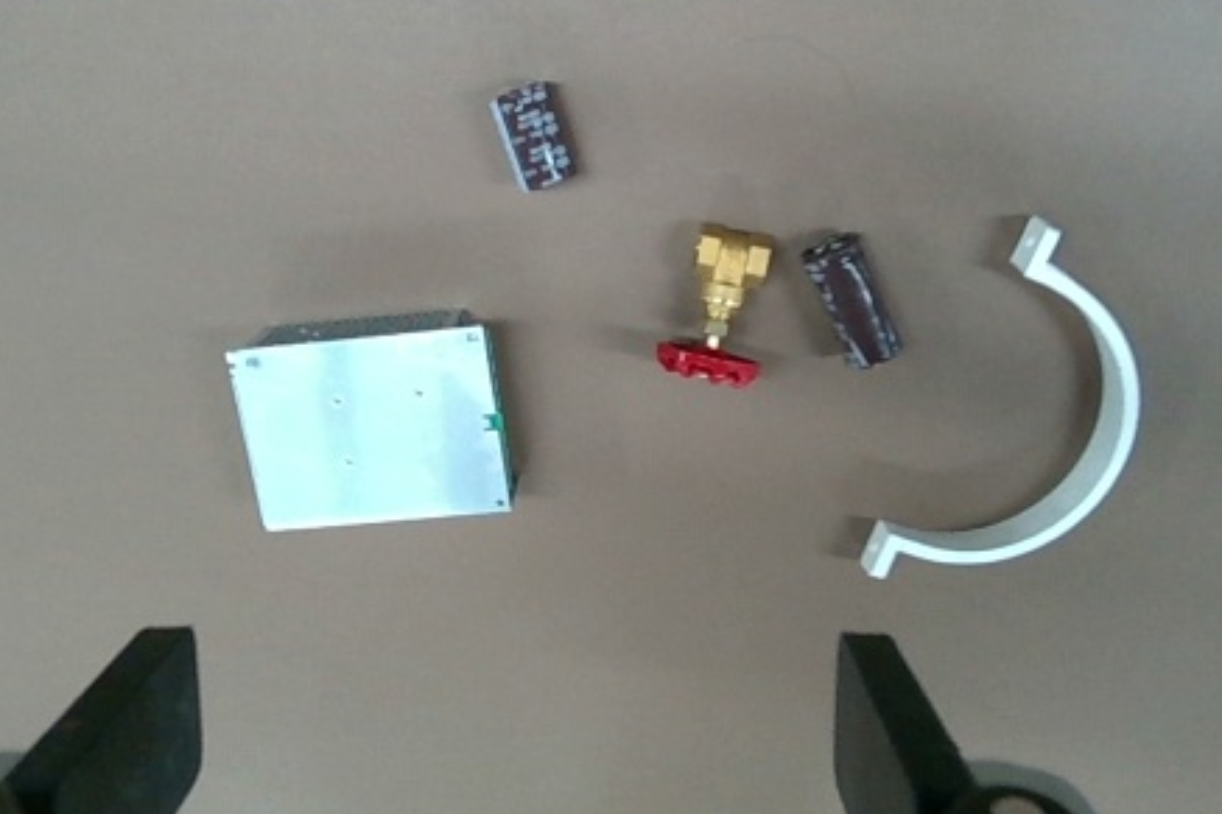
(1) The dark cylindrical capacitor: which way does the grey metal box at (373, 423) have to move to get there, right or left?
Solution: right
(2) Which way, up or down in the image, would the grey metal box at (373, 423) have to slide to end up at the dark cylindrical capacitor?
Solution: up
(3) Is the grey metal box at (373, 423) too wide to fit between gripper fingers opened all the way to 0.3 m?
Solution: no
